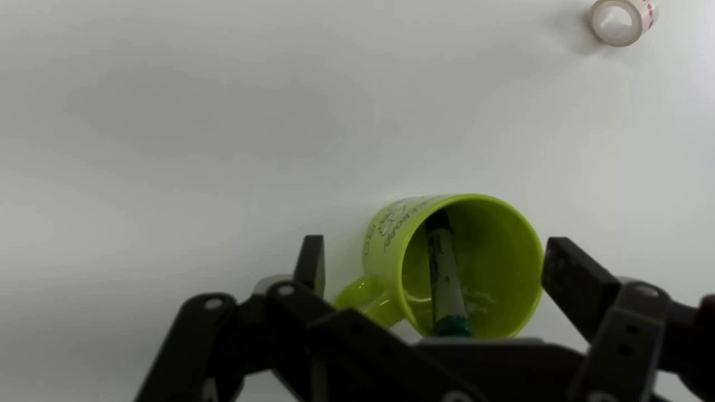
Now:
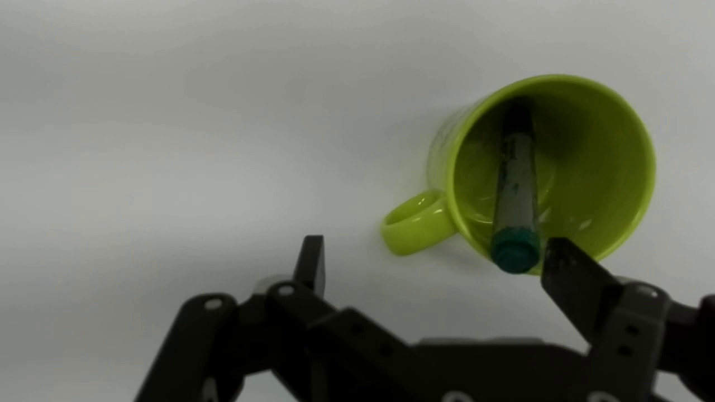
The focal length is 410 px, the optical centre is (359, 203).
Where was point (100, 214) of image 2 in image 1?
[11, 314]
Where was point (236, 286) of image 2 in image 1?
hidden
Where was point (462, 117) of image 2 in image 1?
[404, 223]
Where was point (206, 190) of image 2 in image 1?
[143, 282]
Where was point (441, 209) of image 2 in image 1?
[388, 299]
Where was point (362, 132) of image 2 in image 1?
[304, 223]
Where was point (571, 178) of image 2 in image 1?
[481, 264]
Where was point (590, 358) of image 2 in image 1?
on the gripper
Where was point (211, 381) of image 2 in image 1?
on the gripper
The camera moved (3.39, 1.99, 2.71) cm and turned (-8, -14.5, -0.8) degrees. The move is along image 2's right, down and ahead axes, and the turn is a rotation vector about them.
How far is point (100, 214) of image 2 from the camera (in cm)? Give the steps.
Match in image 1: (11, 314)
Lens distortion: small
With the camera's turn undone = (11, 314) rotated by (8, 14.5, 0.8) degrees = (165, 239)
Shift in x = 165 − 100 = 65 px
Pixels from centre = 165 − 359 = -194 px
Depth = (focal length × move right − pixels from centre × move ahead) / shift = (410 × 3.39 − (-194) × 2.71) / 65 = (1389.9 − (-525.74)) / 65 = 1915.64 / 65 = 29.5 cm
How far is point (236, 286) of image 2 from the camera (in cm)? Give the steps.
Match in image 1: hidden, so can't triangulate
Depth ≈ 29.1 cm
